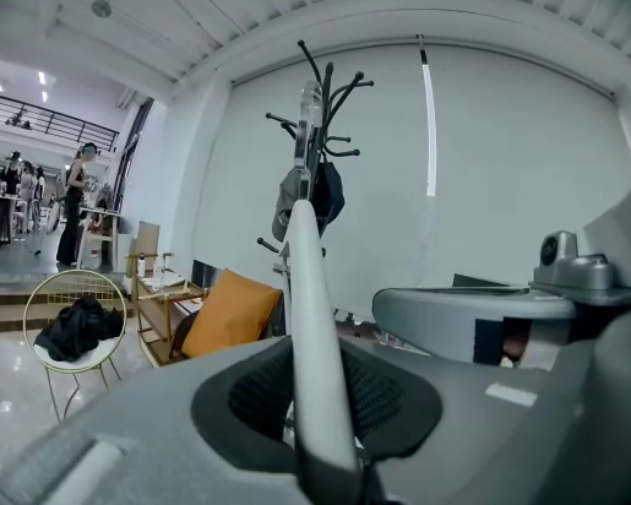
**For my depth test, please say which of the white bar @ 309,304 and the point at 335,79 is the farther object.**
Farther: the point at 335,79

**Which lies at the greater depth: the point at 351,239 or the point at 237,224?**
The point at 237,224 is the more distant one.

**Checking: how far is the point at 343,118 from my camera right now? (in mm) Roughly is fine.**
Approximately 982 millimeters.

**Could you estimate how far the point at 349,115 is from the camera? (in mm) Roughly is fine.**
The depth is 966 millimeters.

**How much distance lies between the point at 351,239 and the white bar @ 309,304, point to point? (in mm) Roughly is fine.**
It comes to 879 millimeters.

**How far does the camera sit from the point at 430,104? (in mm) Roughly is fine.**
It's roughly 780 millimeters from the lens.

